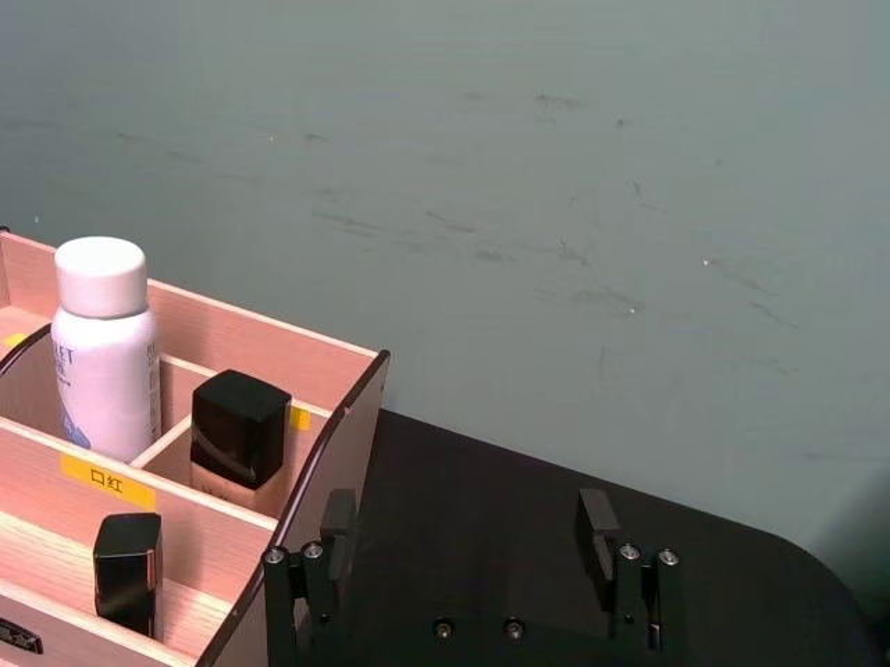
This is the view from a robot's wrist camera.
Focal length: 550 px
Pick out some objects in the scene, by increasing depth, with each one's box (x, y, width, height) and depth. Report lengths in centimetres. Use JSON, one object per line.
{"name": "white bottle", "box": [51, 236, 110, 227], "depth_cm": 24.4}
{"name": "wooden organizer box", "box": [0, 231, 388, 436], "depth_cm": 26.2}

